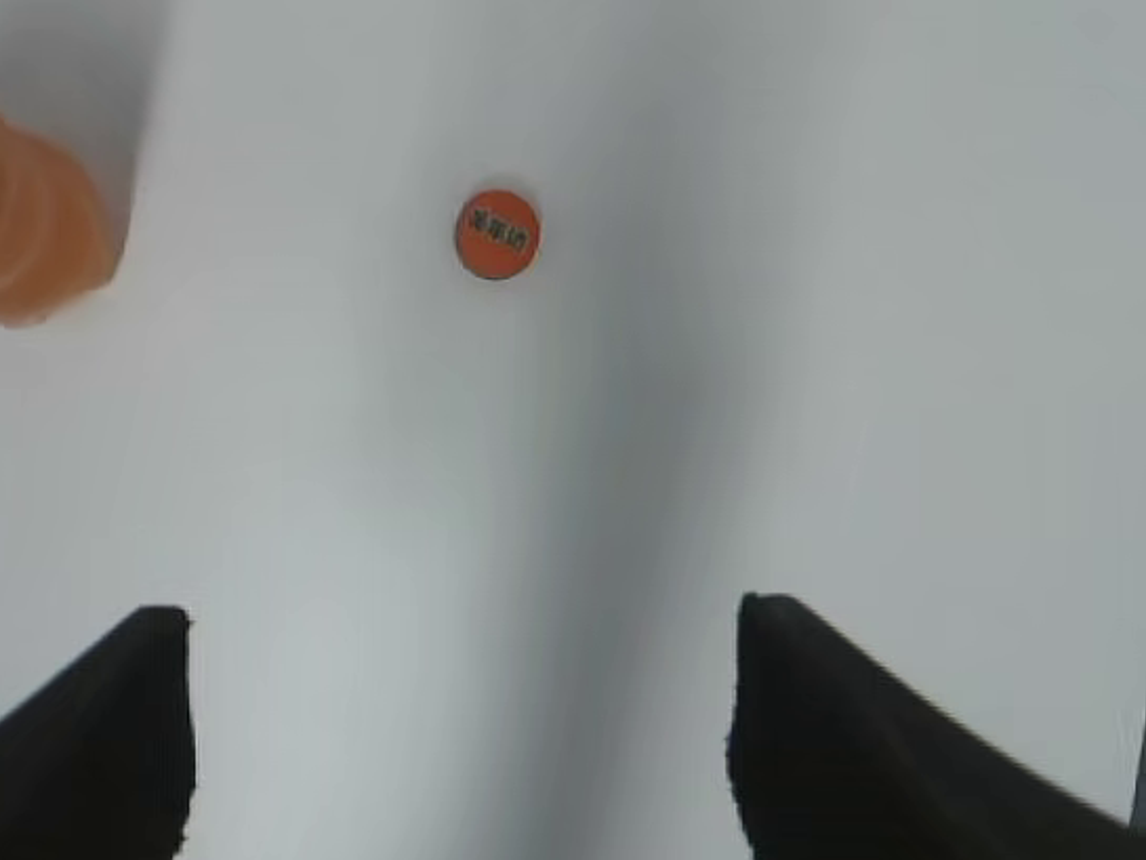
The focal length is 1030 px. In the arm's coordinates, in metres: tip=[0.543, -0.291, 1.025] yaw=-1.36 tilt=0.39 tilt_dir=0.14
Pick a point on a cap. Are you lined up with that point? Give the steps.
Cap: at (497, 232)
Where the gripper would land: (438, 518)
Gap right in the picture ≈ 0.021 m
Gap up in the picture ≈ 0.097 m
Picture right, in the arm's axes = (cos(yaw), sin(yaw)) = (cos(-1.36), sin(-1.36)) = (0.209, -0.978)
Picture up, in the arm's axes = (-sin(yaw), cos(yaw)) = (0.978, 0.209)
Move = gap right · picture right + gap up · picture up = 0.021 · (0.209, -0.978) + 0.097 · (0.978, 0.209) = (0.099, 0.000) m
Goal = tip + move = (0.543, -0.291) + (0.099, 0.000) = (0.642, -0.291) m
Distance to move = √(0.099² + 0.000²) = 0.099 m
Lined up (within 0.02 m)? 0.099 ≥ 0.02, so no
